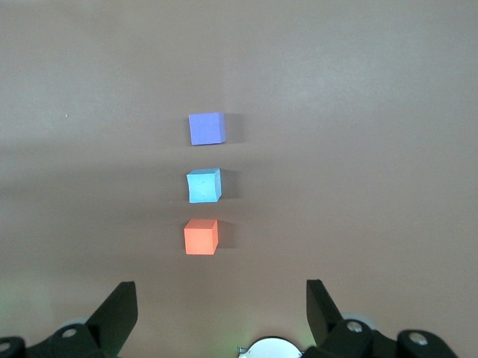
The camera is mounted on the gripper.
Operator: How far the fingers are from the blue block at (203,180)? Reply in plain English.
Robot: 43.7 cm in a straight line.
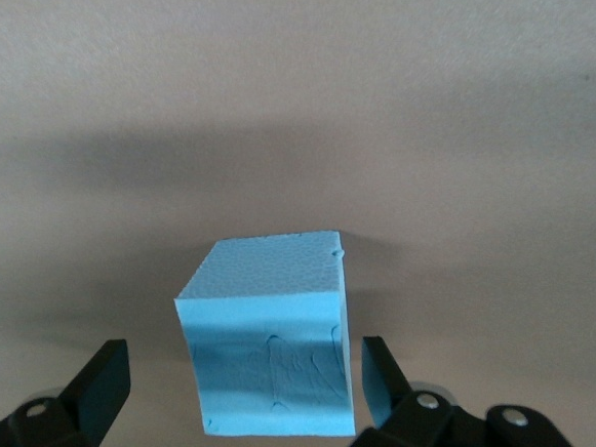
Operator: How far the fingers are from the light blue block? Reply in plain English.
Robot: 4.2 cm in a straight line.
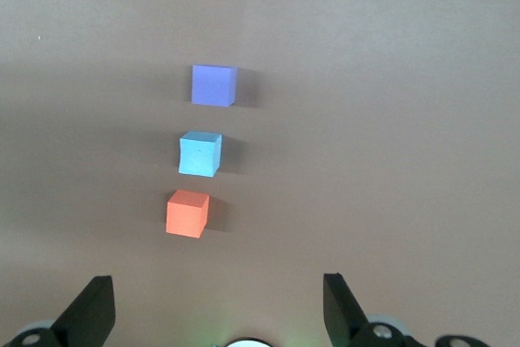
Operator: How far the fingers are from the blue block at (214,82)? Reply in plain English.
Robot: 42.6 cm in a straight line.
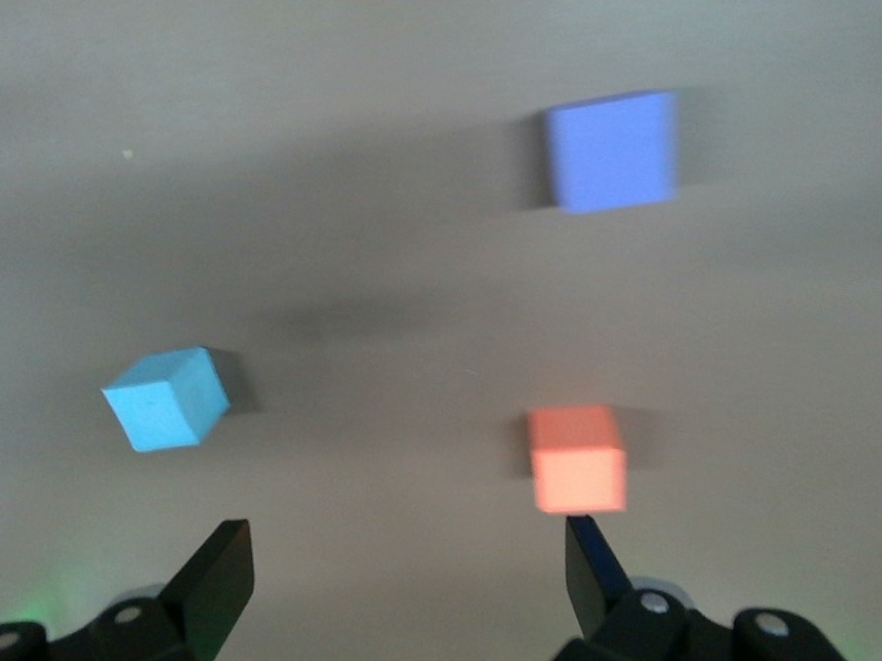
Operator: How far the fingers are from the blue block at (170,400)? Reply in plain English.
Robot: 32.7 cm in a straight line.
